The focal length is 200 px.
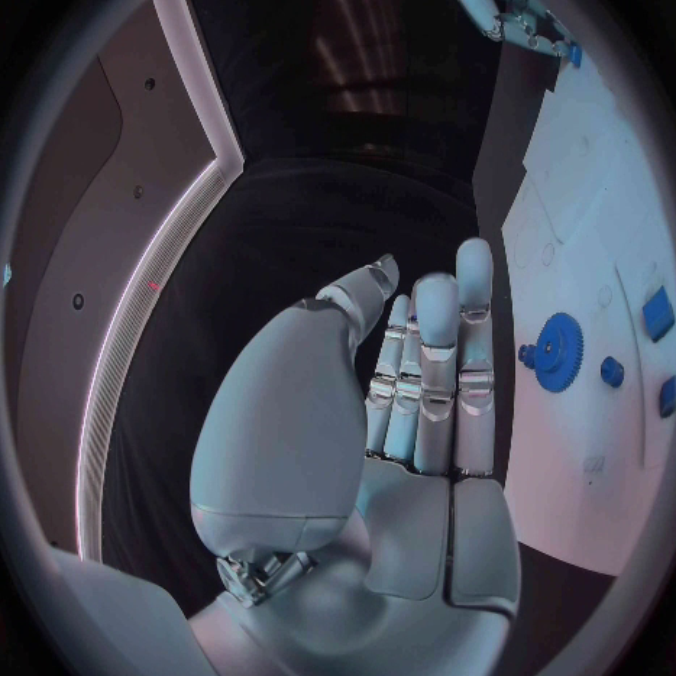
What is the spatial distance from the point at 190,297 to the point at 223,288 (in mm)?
265

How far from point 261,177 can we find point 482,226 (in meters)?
1.385

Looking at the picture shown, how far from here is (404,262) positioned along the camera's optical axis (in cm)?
72.2

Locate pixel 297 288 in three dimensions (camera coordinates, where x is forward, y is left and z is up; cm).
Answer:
(77.9, 16.4, 16.0)

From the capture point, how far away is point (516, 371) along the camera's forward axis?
181 millimetres

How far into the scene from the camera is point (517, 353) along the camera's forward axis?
0.182 metres

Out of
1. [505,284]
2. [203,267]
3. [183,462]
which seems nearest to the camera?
[505,284]

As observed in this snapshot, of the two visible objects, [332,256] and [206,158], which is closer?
[332,256]

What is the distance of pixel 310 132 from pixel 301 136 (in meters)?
0.078

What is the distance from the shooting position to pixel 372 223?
812 mm

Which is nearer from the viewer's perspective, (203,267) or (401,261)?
(401,261)

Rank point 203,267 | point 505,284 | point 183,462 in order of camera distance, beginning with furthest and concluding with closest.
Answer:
point 203,267, point 183,462, point 505,284

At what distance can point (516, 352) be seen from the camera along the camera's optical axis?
0.612ft

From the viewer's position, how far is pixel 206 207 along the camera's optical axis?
114.3 centimetres

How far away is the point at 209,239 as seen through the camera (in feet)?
3.448

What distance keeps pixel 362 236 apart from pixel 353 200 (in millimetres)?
215

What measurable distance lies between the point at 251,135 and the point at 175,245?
90.0 cm

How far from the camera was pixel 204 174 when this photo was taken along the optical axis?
1082 millimetres

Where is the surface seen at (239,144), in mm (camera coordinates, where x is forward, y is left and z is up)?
(1216, 827, 1290)

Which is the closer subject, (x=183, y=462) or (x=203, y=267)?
(x=183, y=462)

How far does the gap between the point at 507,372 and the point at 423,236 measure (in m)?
0.677

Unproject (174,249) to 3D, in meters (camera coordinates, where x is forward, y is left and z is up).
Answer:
(1.008, 1.104, 0.477)

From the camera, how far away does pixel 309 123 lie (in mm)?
1017
